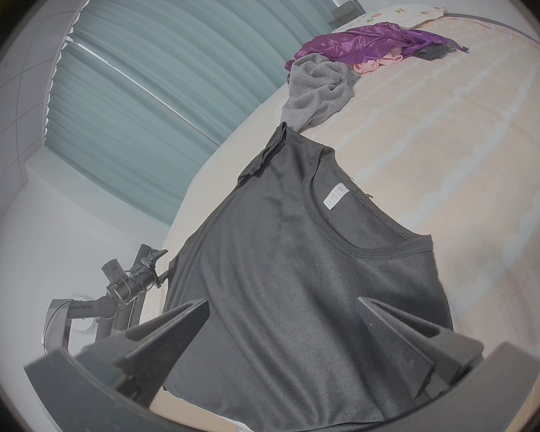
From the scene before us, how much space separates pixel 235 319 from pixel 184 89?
1.756 m

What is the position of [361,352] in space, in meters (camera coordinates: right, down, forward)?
(0.066, 0.100, 0.084)

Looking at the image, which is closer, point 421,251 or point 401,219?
point 421,251

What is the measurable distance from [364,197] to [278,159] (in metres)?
0.209

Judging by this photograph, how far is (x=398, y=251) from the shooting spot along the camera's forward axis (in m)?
0.102

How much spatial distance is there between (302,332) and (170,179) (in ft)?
7.471

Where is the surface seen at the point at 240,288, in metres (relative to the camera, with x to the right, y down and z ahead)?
(-0.043, 0.103, 0.216)

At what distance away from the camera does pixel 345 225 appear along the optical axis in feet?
0.497

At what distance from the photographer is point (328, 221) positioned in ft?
0.548

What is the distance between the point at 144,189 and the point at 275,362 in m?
2.567

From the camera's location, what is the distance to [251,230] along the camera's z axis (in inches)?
10.58

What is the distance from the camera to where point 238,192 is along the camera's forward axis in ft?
1.256

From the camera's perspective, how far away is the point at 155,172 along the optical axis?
1.766 metres

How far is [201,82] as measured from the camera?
3.678 feet

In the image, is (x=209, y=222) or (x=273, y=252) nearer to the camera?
(x=273, y=252)

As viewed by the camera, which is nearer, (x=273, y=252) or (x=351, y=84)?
(x=273, y=252)

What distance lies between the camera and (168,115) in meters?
1.310

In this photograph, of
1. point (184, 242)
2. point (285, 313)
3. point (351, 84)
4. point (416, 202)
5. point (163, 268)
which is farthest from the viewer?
point (163, 268)

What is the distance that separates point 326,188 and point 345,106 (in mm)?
212

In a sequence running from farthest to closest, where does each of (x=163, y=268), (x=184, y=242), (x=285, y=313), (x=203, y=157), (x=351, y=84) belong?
(x=203, y=157)
(x=163, y=268)
(x=184, y=242)
(x=351, y=84)
(x=285, y=313)

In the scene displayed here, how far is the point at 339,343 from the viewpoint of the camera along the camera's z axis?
0.323ft

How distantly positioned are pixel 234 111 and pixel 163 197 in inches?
61.43

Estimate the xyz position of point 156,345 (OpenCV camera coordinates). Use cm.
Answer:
(-4.6, 5.1, 4.5)
